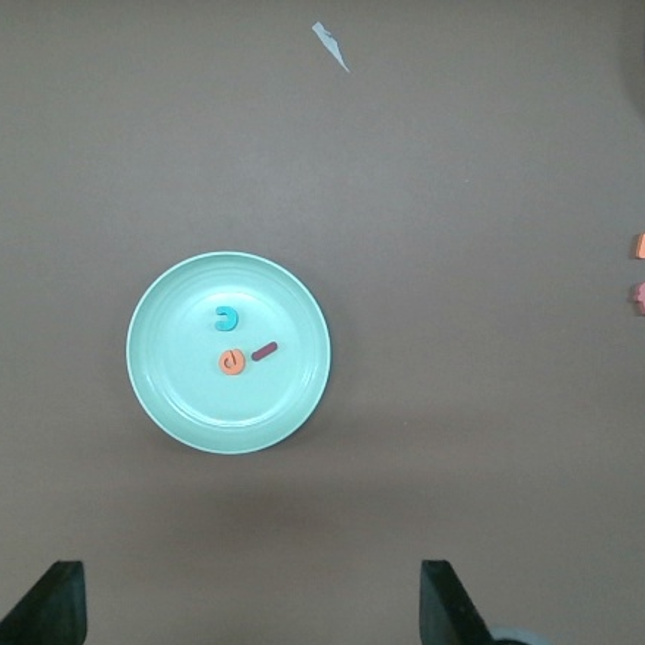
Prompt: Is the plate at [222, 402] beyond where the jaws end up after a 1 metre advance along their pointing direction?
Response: no

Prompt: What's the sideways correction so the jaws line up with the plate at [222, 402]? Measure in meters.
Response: left by 0.059 metres

